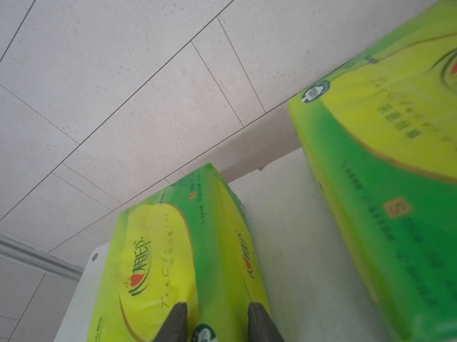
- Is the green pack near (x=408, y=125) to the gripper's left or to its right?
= right
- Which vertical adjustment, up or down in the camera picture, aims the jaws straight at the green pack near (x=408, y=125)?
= up
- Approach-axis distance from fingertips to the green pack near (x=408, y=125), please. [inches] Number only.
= 0.7
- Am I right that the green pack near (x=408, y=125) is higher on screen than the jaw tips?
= yes
